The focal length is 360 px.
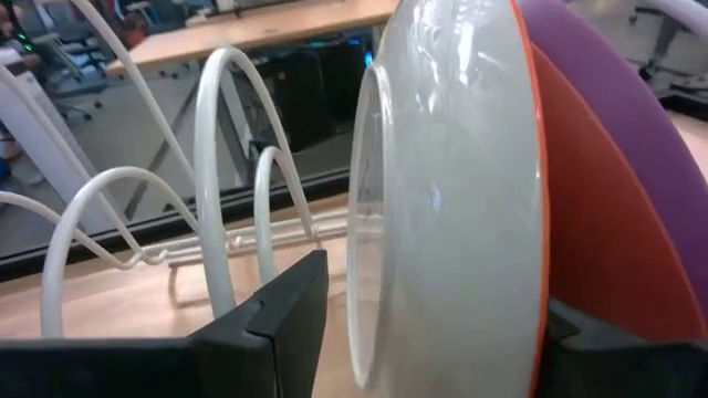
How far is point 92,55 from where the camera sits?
4401 mm

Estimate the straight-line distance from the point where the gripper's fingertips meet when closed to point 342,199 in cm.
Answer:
25.9

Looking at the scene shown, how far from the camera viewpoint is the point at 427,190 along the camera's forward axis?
72 millimetres

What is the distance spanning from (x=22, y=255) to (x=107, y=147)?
303.8 centimetres

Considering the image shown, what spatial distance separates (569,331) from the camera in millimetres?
60

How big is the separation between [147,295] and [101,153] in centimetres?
308.4

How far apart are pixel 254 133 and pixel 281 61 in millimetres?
489

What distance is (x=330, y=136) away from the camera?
2.40 metres

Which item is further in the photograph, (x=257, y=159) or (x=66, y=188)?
(x=257, y=159)

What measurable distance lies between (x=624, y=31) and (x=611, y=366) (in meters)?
4.25

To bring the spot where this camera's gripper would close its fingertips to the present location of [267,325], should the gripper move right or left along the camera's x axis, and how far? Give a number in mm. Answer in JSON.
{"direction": "left", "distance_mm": 26}

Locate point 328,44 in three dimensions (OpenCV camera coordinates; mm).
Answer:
(-175, -946, 2141)

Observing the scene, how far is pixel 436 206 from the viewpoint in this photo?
2.77 inches

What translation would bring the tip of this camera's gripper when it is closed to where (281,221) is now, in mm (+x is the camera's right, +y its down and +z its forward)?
(-84, 0, 243)

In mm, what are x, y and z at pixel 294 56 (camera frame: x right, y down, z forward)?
(-354, -825, 2026)

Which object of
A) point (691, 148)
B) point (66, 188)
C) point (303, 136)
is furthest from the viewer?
point (303, 136)

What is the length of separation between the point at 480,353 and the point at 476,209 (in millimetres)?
27

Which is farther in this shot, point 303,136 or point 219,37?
point 303,136

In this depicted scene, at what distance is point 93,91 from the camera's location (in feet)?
13.10

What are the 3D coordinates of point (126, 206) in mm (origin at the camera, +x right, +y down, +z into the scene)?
(-1350, 22, 2082)

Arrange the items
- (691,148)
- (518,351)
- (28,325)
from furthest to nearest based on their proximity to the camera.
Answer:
(691,148) > (28,325) > (518,351)

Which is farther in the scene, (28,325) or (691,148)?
(691,148)

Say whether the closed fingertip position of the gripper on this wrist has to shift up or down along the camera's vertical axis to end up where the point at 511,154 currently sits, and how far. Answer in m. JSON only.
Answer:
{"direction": "up", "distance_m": 0.028}

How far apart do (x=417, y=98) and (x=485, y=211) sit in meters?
0.03

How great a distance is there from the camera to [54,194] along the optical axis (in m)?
2.32

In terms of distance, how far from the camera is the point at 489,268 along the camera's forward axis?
0.07 m

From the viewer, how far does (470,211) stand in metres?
0.07
